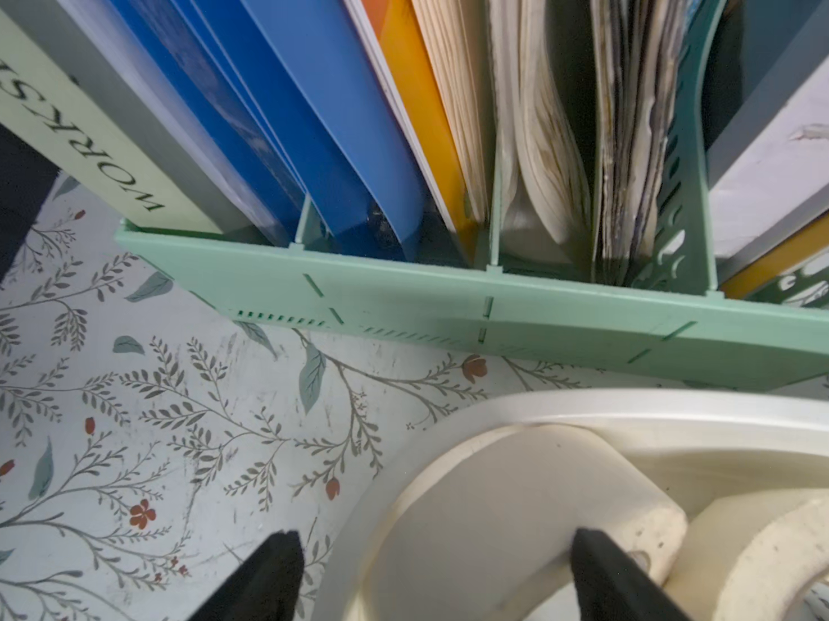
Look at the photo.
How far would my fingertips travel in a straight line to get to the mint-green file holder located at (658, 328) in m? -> 0.126 m
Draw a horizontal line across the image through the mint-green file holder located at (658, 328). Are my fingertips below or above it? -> below
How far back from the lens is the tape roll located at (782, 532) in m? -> 0.126 m
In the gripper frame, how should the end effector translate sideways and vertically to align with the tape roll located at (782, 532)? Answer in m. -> right: 0.118 m, then down: 0.024 m
